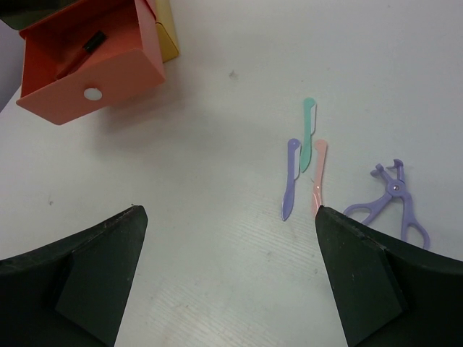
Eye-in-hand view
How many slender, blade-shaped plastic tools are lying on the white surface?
There are three slender tools on the white surface.

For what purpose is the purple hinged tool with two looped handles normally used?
It is normally used for curling eyelashes.

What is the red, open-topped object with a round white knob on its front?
A drawer

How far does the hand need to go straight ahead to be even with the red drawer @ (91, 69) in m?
0.228 m

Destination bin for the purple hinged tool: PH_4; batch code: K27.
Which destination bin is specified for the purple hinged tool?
The specified destination bin is PH_4.

